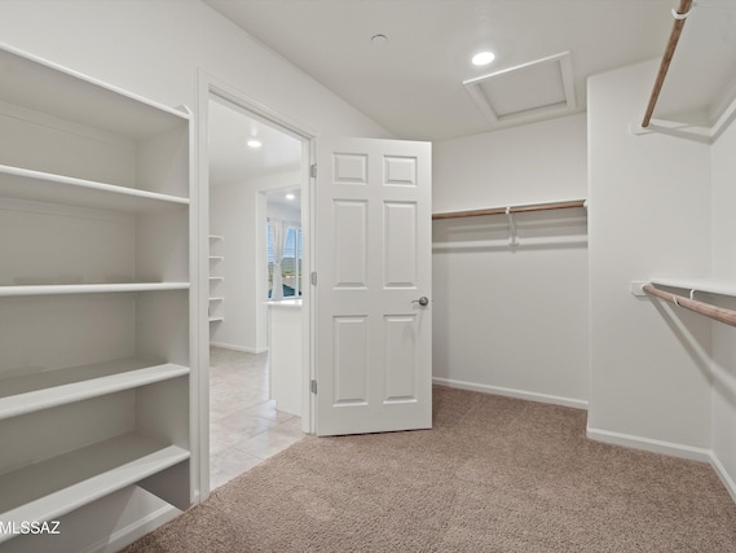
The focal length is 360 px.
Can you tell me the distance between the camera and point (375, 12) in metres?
1.90

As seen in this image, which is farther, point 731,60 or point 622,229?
point 622,229

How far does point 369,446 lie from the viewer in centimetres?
238

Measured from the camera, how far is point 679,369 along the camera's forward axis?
2.25 metres

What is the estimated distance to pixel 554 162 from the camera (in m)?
3.18

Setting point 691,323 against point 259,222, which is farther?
point 259,222

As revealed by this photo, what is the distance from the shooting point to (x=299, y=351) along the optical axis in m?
2.89

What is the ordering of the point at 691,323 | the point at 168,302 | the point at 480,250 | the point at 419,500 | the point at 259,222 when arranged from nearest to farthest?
the point at 168,302
the point at 419,500
the point at 691,323
the point at 480,250
the point at 259,222

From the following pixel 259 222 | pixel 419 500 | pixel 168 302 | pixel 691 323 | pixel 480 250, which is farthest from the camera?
pixel 259 222

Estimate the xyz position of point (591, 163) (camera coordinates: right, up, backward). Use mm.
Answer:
(1507, 759, -2492)

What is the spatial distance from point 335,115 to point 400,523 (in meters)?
2.63

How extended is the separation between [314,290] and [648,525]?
6.92 ft

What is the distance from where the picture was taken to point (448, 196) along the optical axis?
3.68 metres

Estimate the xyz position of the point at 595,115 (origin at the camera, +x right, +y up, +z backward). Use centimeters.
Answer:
(153, 108, -249)

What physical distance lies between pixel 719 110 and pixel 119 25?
2977mm

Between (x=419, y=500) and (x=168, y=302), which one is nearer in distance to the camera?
(x=168, y=302)

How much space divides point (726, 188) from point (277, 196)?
5527mm

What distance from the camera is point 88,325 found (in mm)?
1433

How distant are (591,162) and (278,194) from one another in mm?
4722

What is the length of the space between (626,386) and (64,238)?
313cm

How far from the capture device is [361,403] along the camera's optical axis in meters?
2.58

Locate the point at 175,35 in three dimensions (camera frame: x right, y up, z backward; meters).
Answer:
(-0.91, 1.13, -1.70)

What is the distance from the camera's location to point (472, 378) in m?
3.56
